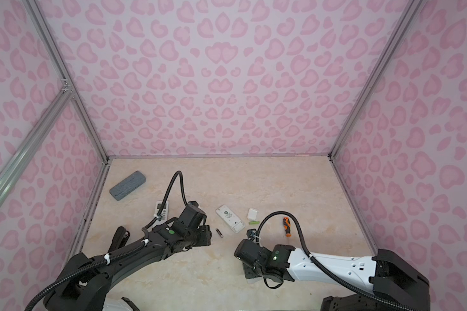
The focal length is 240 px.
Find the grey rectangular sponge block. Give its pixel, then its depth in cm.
(127, 185), 107.4 cm
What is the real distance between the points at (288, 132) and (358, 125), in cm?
30.2
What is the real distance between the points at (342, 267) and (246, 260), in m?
0.243
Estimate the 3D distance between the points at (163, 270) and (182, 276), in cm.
7.3
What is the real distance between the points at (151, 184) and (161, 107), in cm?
34.9
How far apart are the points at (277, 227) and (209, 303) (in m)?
0.398
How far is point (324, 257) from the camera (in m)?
0.529
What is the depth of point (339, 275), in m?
0.488
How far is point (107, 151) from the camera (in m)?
1.241
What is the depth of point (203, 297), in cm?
80.7
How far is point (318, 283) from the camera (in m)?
0.839
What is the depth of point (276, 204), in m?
1.048
